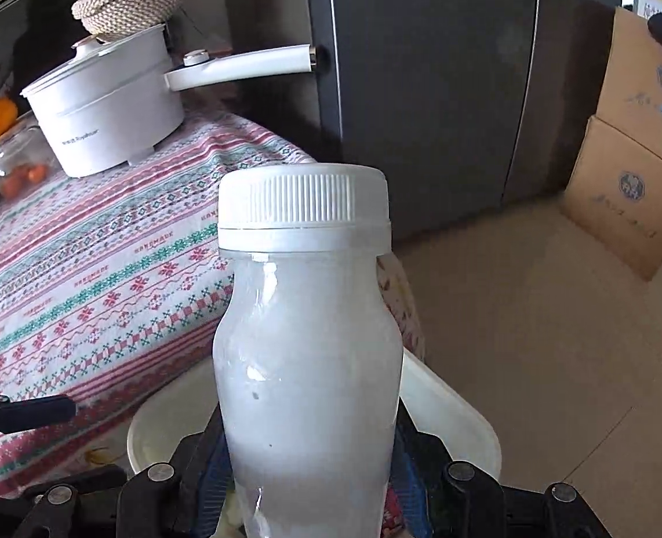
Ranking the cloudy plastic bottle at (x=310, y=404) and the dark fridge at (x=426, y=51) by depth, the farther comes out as the dark fridge.
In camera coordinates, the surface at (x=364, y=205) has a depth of 83 millimeters.
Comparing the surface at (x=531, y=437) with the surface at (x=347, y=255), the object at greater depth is the surface at (x=531, y=437).
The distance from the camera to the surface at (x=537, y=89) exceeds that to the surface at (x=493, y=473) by 380 millimeters.
